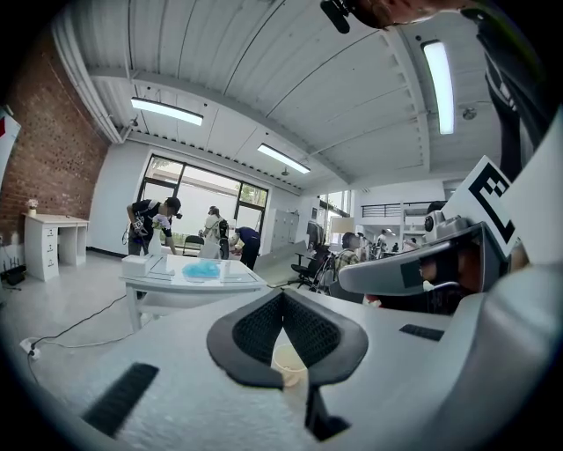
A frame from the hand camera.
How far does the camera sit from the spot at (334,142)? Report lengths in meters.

2.101 m.

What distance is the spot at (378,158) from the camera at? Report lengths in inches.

Somewhere near 87.5 in.

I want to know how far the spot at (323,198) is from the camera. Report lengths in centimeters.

I'd estimate 587.9 cm.

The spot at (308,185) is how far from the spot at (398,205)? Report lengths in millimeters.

The distance is about 4390 mm.

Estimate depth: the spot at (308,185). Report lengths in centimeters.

440.8 cm or so.

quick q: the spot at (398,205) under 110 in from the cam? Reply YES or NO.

NO

